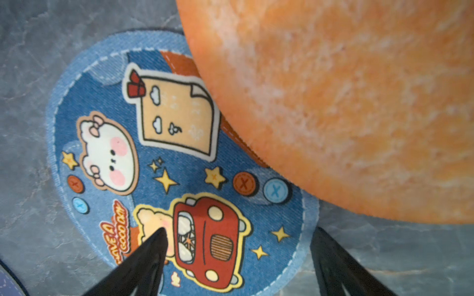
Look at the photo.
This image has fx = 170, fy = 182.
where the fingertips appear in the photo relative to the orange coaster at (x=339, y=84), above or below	Below
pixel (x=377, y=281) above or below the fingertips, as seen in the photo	Below
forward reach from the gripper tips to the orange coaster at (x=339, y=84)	0.6 centimeters
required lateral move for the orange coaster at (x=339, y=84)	Right
